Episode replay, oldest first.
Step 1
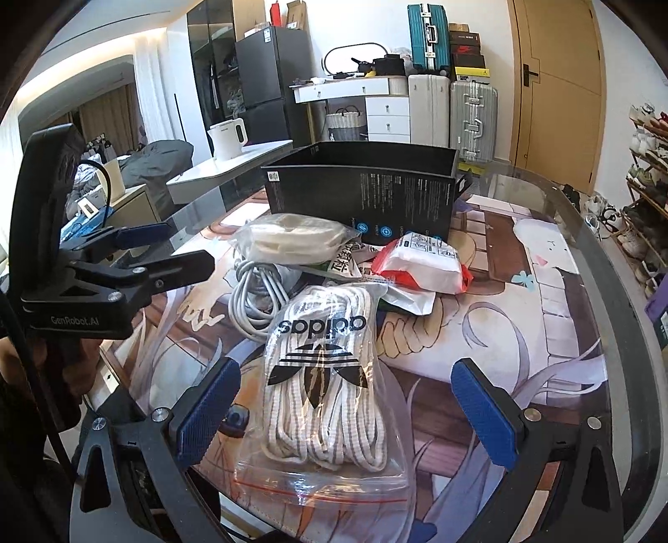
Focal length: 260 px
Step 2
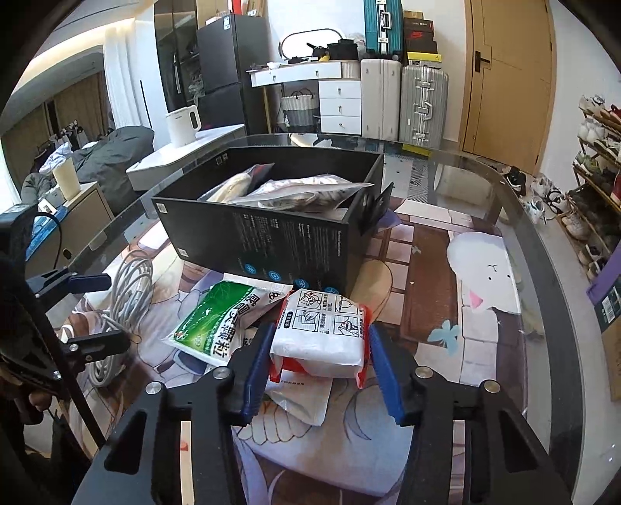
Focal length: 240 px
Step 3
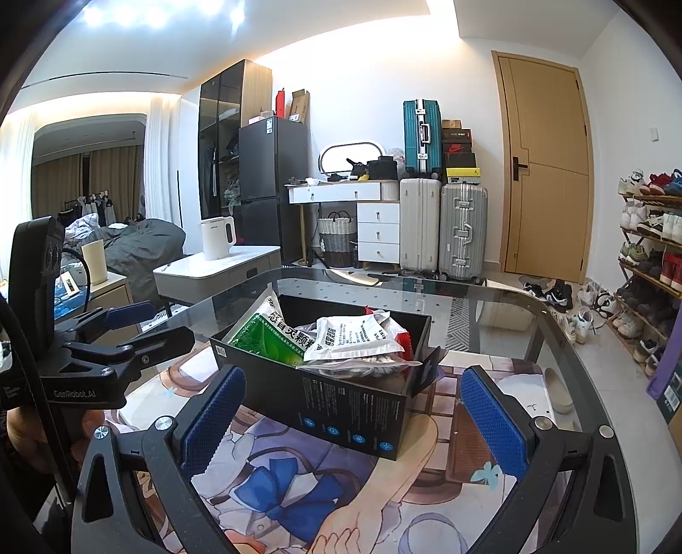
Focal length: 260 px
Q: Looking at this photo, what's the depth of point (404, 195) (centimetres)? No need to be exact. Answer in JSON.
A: {"result_cm": 179}
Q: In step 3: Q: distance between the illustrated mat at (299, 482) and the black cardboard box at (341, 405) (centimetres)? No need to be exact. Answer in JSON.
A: {"result_cm": 7}
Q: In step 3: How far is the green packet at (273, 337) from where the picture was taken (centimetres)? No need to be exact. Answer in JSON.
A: {"result_cm": 21}
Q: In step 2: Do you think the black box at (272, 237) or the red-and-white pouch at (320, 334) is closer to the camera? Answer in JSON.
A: {"result": "red-and-white pouch"}
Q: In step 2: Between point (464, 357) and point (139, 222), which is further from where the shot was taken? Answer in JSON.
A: {"result": "point (139, 222)"}
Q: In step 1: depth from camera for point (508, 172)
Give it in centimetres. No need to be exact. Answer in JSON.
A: {"result_cm": 46}
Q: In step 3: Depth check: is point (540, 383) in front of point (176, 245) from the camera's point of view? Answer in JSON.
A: {"result": true}
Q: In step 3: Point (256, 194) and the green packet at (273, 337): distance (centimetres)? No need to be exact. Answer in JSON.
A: {"result_cm": 241}
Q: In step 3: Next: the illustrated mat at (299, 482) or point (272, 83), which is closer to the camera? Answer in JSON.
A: {"result": "illustrated mat at (299, 482)"}
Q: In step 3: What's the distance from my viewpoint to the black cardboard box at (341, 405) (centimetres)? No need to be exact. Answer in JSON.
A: {"result_cm": 17}
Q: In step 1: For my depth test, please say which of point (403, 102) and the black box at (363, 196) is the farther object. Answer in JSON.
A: {"result": "point (403, 102)"}
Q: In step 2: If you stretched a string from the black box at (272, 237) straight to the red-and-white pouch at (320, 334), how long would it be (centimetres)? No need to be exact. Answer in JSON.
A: {"result_cm": 6}
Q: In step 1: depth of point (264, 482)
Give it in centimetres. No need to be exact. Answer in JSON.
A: {"result_cm": 9}
